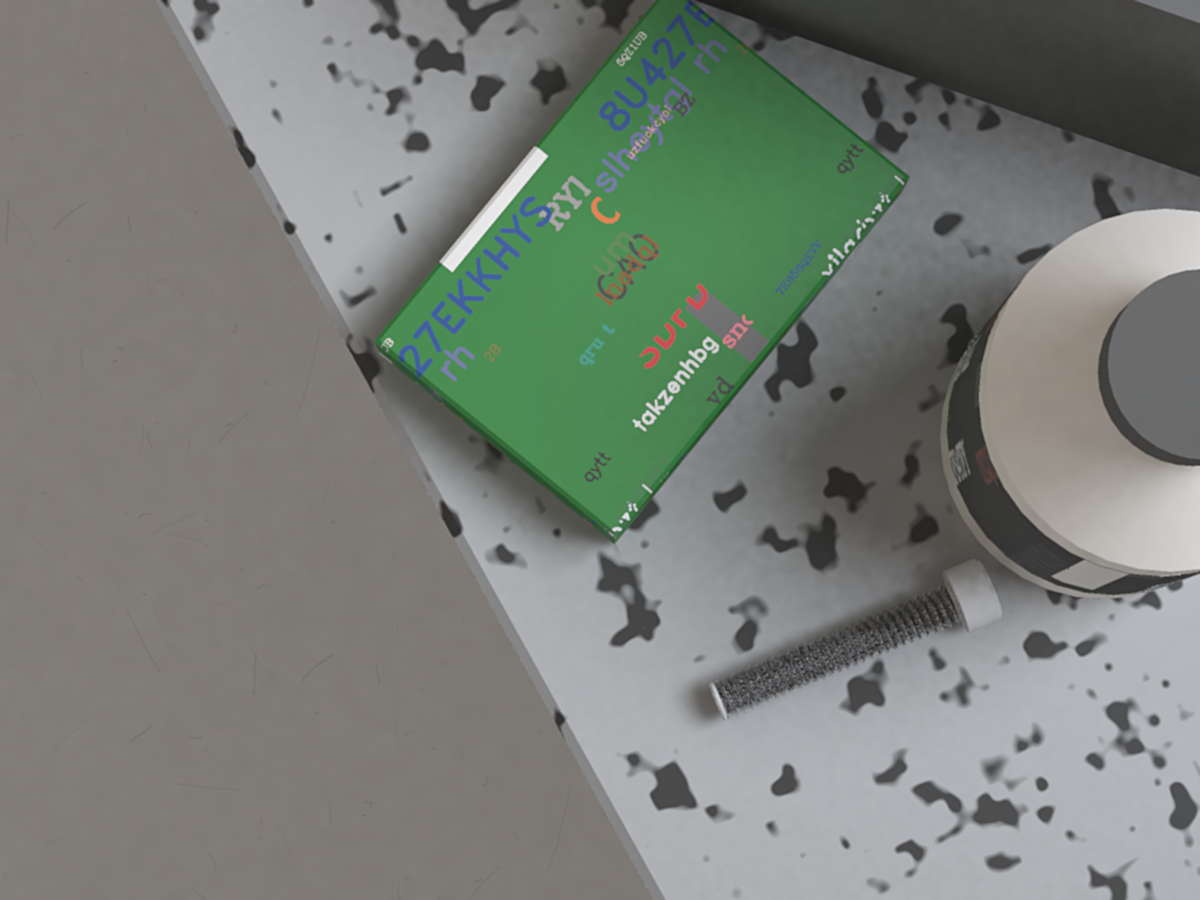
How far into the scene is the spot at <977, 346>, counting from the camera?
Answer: Estimated at 71.6 cm.
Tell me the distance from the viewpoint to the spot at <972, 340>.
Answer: I'd estimate 76.8 cm.
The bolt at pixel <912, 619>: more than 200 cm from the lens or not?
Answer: no
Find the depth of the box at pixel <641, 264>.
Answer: Looks like 74.7 cm.
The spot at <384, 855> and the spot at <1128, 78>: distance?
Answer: It comes to 83.7 cm.
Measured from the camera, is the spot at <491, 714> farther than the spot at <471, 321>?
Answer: yes
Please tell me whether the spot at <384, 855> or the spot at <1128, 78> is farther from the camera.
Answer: The spot at <384, 855> lies farther out.
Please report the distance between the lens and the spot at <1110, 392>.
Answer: About 63.9 cm.
